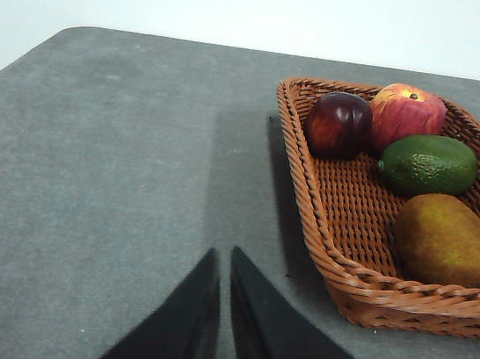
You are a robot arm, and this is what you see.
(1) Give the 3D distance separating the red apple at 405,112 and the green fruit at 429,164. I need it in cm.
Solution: Roughly 6.2 cm.
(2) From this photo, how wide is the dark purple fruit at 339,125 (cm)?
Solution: Roughly 6.1 cm.
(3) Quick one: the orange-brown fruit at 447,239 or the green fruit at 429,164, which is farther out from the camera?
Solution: The green fruit.
